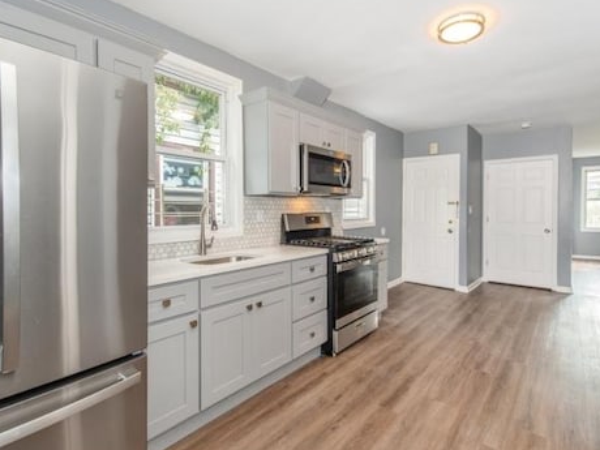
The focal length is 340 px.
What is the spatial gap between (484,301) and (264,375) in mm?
3522

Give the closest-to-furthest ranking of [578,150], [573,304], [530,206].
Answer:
[573,304]
[530,206]
[578,150]

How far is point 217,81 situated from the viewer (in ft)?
9.54

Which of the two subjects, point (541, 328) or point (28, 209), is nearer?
point (28, 209)

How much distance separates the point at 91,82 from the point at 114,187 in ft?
1.28

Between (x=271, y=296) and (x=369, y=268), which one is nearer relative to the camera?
(x=271, y=296)

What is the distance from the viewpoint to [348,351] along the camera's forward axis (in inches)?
121

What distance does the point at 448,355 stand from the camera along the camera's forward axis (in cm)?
294

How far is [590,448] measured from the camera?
69.3 inches

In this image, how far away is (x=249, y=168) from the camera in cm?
306

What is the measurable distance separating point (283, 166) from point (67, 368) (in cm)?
216

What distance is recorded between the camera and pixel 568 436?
1.86m

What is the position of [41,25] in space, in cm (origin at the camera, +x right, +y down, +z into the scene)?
(-110, -85, 151)

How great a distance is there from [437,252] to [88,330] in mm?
5005

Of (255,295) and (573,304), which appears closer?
(255,295)

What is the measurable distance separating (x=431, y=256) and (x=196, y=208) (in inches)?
158

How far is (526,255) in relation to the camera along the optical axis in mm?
5262

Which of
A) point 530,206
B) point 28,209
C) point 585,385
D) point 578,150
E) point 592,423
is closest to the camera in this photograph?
point 28,209

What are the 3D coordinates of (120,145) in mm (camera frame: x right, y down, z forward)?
(-710, -320, 1404)

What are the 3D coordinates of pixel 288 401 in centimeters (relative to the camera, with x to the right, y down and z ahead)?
(-6, 120, 235)

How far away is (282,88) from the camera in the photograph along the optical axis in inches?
135

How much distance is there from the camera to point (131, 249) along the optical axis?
1454 mm

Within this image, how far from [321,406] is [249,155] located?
6.80 ft
